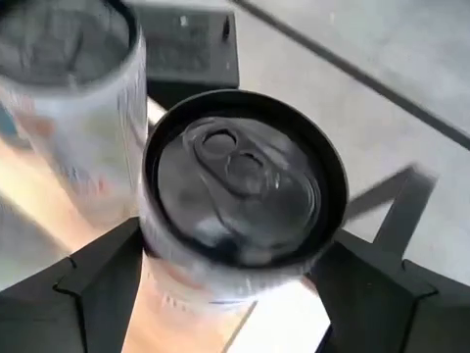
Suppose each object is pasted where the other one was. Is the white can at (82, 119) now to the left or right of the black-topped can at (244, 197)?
Right
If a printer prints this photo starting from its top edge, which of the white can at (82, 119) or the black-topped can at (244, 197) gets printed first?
The white can
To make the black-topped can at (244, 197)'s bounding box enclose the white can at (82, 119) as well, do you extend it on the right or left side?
Left
